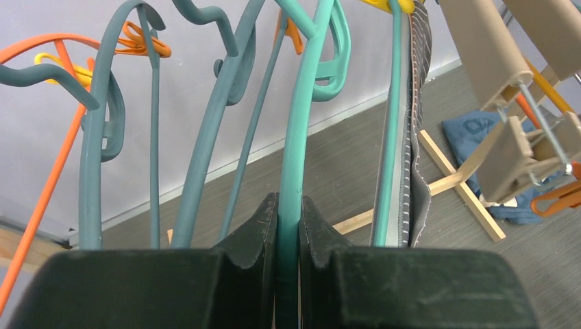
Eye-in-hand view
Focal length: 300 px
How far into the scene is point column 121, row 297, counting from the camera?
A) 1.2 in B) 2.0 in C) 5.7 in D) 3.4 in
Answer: A) 1.2 in
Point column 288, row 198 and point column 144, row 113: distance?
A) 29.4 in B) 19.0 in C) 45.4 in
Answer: B) 19.0 in
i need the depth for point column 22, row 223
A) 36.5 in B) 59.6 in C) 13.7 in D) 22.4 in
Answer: D) 22.4 in
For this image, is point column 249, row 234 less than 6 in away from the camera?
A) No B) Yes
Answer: B) Yes
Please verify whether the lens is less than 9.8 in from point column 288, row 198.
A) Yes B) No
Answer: A) Yes
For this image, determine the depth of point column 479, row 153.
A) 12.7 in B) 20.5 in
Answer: B) 20.5 in
